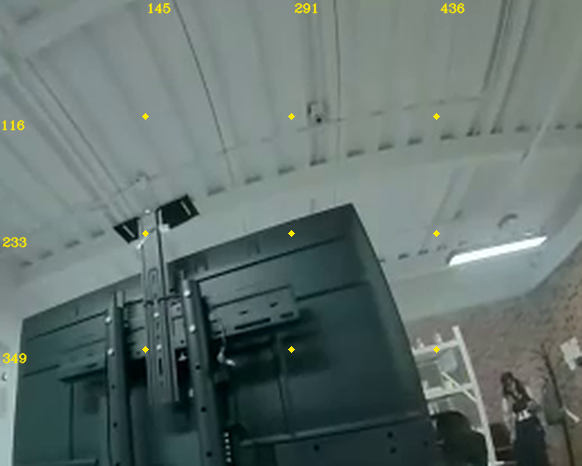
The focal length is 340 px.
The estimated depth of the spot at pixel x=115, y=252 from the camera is 2.44 metres.
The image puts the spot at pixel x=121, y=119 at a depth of 1.93 metres.
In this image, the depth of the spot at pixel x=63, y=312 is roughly 0.97 metres.
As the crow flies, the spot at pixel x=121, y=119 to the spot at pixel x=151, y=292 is 1.51 metres.
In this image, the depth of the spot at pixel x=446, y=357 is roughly 3.75 metres.
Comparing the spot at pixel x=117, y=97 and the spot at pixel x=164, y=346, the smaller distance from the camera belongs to the spot at pixel x=164, y=346.
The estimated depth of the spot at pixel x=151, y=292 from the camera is 0.83 metres.
